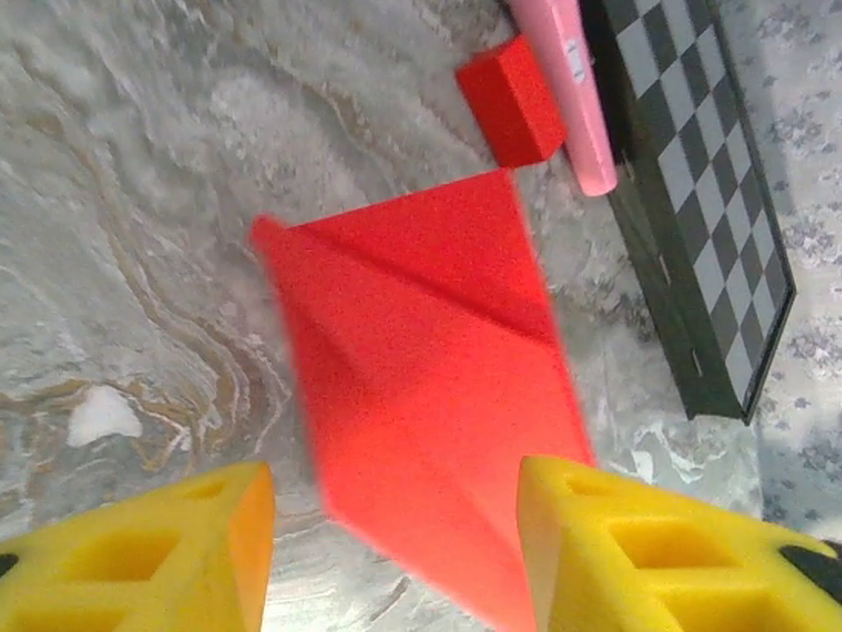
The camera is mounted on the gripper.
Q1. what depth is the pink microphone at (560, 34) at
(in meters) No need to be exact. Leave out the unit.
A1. 0.32

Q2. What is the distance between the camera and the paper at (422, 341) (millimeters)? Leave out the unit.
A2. 190

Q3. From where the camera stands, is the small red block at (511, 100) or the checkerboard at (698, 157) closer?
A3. small red block

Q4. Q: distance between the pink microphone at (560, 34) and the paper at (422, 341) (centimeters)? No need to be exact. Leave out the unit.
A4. 22

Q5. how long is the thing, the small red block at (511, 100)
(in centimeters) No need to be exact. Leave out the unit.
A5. 6

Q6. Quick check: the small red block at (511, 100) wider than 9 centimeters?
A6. No

